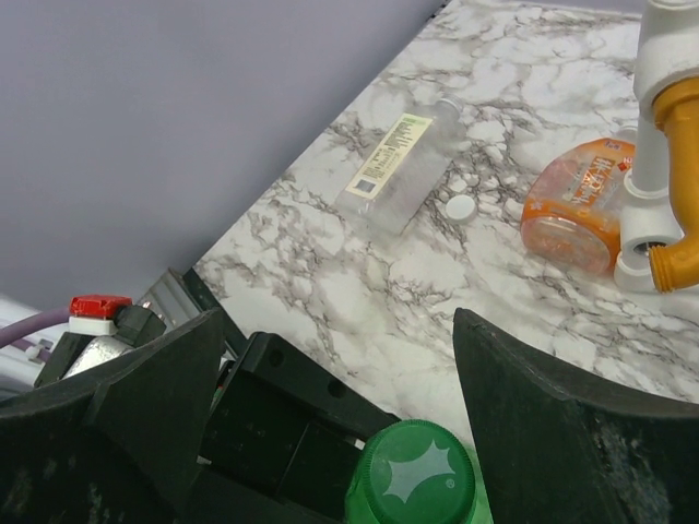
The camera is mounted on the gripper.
the white cap at (462, 210) width:
3.8 centimeters
farther of the green bottle at (416, 475) and the orange bottle at (569, 226):
the orange bottle
the white cap at (462, 210)–the orange bottle at (569, 226) distance:
15.3 centimeters
